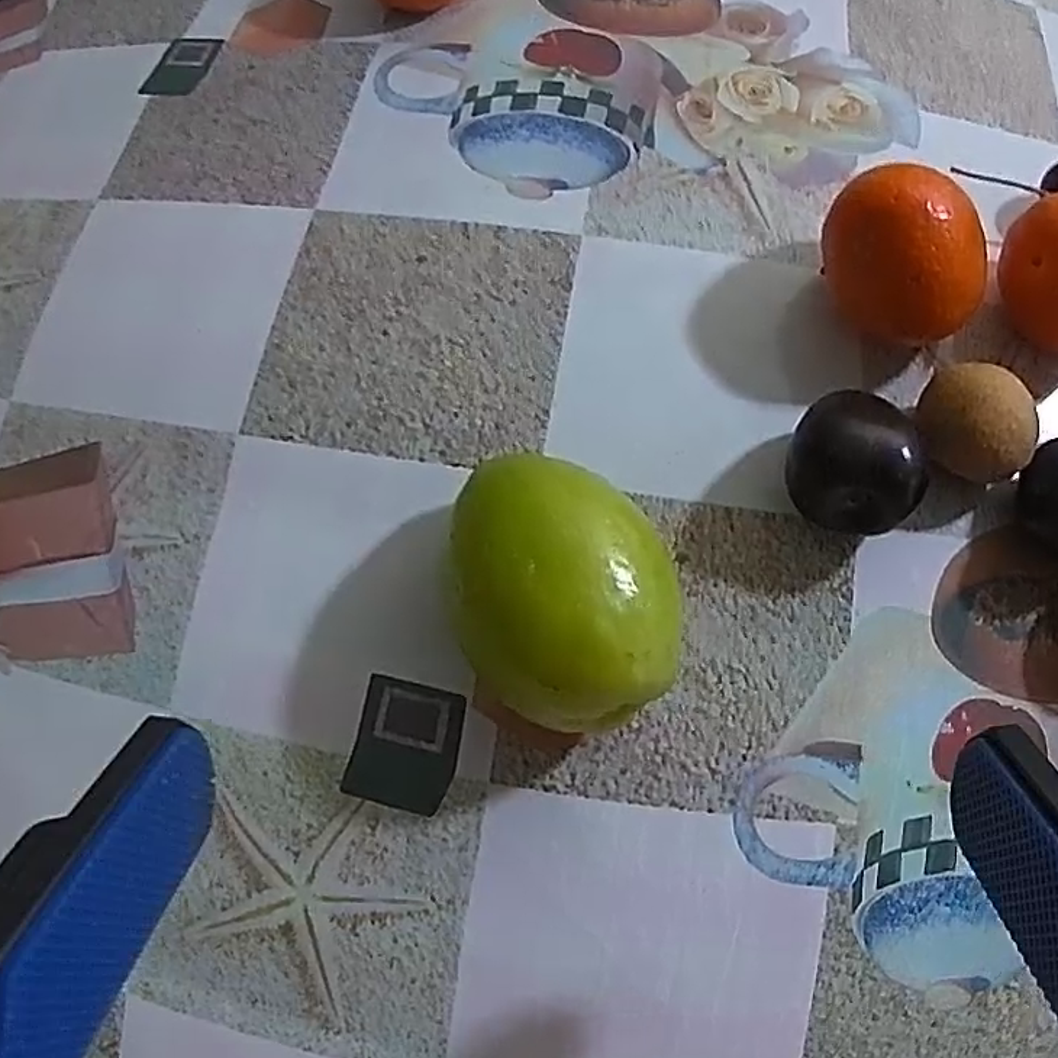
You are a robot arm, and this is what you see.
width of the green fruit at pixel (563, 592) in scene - 39 mm
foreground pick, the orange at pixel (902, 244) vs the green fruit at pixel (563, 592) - The green fruit
